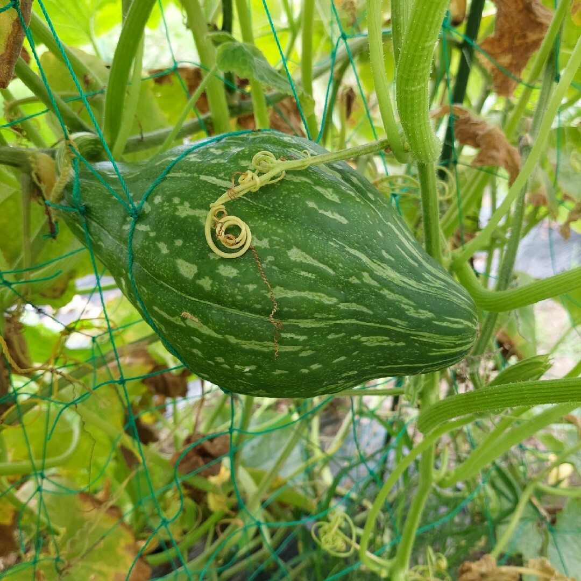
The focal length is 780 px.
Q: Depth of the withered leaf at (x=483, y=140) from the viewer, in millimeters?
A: 541 millimeters
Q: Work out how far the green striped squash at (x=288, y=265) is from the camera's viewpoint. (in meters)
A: 0.406 meters
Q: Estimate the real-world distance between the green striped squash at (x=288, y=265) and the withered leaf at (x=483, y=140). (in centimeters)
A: 21.1 centimeters
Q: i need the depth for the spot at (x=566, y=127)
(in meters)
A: 0.668 meters
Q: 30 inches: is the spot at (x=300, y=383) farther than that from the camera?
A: no
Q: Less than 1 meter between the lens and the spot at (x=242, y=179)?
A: yes
